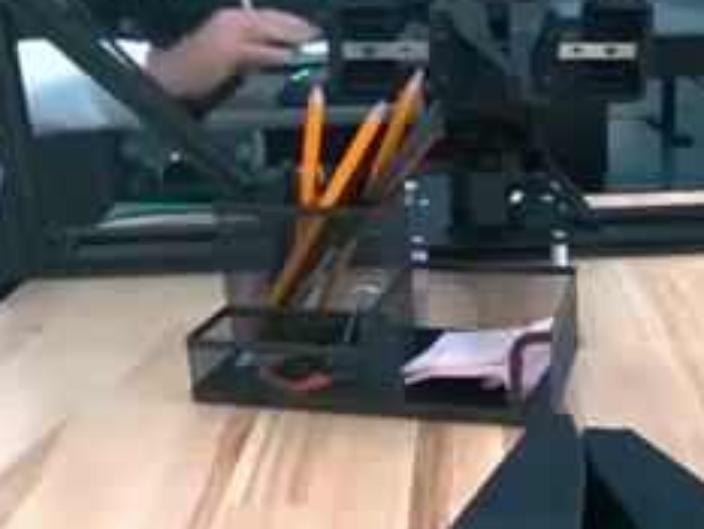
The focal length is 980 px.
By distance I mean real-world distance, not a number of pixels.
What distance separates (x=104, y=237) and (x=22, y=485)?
0.357 m

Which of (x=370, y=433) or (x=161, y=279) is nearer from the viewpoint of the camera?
(x=370, y=433)

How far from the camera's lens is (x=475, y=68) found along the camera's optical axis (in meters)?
0.560

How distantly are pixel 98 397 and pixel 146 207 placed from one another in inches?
13.96

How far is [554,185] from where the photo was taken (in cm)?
77.1

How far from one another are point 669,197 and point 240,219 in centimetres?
46.9

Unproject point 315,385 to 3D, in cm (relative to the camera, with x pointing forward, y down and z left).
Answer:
(54.3, 6.6, 1.8)

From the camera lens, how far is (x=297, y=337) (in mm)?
583

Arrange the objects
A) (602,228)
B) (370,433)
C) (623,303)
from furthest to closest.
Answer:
(602,228)
(623,303)
(370,433)

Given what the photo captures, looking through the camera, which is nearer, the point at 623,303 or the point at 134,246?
the point at 623,303

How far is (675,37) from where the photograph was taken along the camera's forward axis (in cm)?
98.6

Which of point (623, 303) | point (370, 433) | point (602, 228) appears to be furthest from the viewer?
point (602, 228)

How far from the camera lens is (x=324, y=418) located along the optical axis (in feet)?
1.740

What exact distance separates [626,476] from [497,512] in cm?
1.4

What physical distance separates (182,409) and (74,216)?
31.9cm

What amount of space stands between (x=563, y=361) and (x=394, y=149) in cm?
15.1

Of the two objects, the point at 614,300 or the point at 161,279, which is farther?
the point at 161,279

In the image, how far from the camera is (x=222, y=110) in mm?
1122

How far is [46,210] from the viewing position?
0.799 meters

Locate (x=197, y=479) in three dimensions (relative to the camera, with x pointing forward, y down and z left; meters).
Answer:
(0.485, 0.103, 0.072)

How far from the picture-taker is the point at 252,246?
585 millimetres

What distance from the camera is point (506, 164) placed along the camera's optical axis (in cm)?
73.0

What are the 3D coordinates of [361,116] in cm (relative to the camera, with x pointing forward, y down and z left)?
(56.5, -8.4, -0.7)
